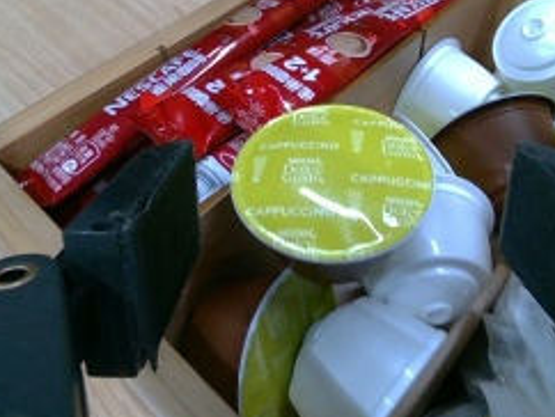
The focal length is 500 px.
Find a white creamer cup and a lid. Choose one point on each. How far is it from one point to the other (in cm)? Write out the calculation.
White creamer cup: pixel (368, 349), depth: about 12.5 cm
Lid: pixel (333, 168), depth: about 13.0 cm
Offset across the image: about 4.6 cm
Depth offset = 13.0 - 12.5 = 0.5 cm
Total distance = sqrt(offset across the image^2 + depth offset^2) = sqrt(4.6^2 + 0.5^2) = 4.6 cm
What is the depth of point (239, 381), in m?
0.126
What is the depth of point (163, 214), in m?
0.078
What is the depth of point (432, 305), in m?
0.137
